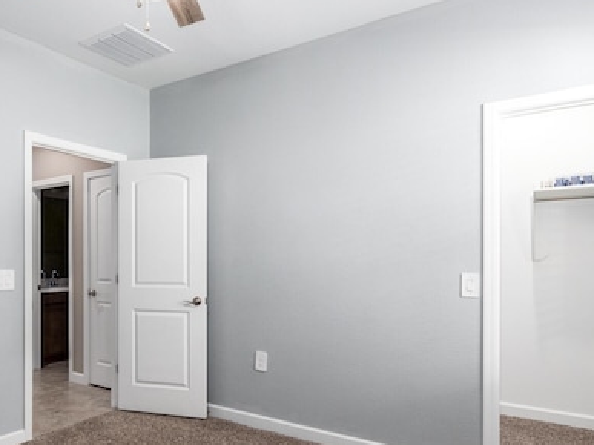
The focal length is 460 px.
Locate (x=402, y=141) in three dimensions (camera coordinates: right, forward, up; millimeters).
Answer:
(618, 2941, 472)

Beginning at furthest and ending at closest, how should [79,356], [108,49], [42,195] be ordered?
[42,195], [79,356], [108,49]

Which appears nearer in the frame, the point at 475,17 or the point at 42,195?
the point at 475,17

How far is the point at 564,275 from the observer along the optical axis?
3.72 meters

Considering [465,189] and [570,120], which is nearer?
[465,189]

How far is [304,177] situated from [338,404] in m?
1.54

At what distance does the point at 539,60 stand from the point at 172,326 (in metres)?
2.88

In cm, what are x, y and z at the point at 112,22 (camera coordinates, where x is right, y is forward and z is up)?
(-116, 287, 124)

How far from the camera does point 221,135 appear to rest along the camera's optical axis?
11.9ft

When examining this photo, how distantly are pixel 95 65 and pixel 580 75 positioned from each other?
3.09 metres

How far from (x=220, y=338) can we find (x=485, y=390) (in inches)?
73.4

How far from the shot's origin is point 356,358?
9.77 ft

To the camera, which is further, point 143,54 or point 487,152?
point 143,54

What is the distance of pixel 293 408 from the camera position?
3.16 meters

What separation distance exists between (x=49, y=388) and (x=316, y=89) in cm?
359

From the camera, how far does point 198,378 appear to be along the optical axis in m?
3.42

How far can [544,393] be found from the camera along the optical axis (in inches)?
145

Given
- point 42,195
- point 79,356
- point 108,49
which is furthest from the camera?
point 42,195

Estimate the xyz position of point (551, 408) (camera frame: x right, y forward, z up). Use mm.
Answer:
(1899, 3656, -1422)

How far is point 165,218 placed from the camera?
3579 millimetres

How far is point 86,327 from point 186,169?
1.99 m

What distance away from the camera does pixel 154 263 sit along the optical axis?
356 cm

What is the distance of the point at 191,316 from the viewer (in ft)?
11.4
